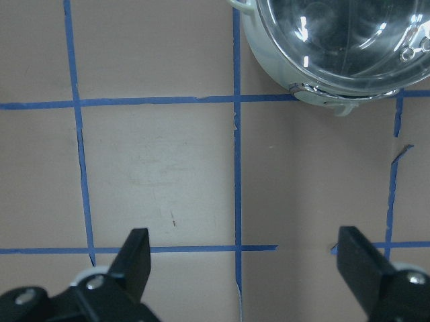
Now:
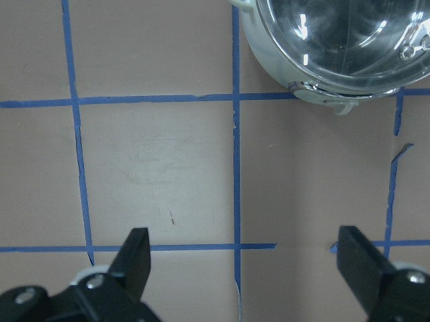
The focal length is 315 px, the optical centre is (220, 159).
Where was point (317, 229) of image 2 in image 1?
[318, 231]
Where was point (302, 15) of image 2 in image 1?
[302, 18]
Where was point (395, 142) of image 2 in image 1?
[395, 143]
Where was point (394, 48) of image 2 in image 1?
[394, 50]
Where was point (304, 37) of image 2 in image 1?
[304, 39]
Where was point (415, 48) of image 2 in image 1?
[415, 50]
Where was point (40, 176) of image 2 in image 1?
[42, 177]
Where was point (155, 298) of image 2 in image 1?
[155, 299]
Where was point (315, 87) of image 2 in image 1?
[315, 89]
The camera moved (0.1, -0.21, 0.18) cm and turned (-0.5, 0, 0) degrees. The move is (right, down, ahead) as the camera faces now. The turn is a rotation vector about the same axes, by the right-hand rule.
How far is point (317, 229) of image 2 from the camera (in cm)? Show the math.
In image 1: (318, 231)
Lens distortion: small
Corrected for the turn = (318, 231) rotated by (0.5, 0, 0) degrees = (318, 228)
Parallax in x = 318 - 317 = 1 px, too small to triangulate
Depth by eye ~ 49.6 cm
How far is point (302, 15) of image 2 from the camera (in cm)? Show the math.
In image 1: (302, 18)
Lens distortion: small
Corrected for the turn = (302, 18) rotated by (0.5, 0, 0) degrees = (302, 15)
Parallax in x = 302 - 302 = 0 px, too small to triangulate
Depth by eye ~ 40.7 cm
